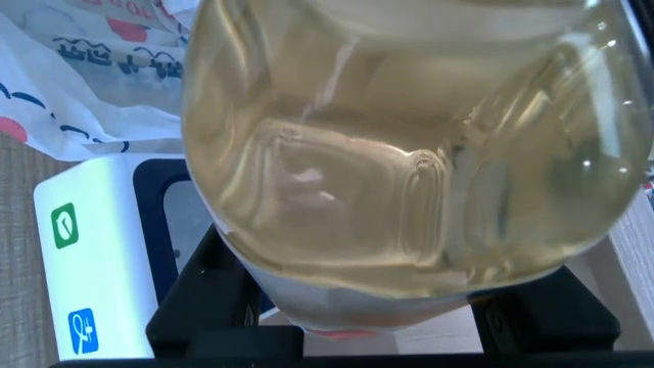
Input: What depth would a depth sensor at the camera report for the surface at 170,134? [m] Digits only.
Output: 0.163
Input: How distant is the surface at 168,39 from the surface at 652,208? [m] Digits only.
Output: 0.352
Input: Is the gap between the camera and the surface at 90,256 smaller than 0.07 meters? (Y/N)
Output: N
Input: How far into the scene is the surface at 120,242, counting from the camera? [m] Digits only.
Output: 0.137
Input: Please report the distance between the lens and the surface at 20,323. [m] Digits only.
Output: 0.142
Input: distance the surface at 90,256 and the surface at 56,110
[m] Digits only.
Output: 0.062
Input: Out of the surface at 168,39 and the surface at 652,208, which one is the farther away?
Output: surface at 168,39
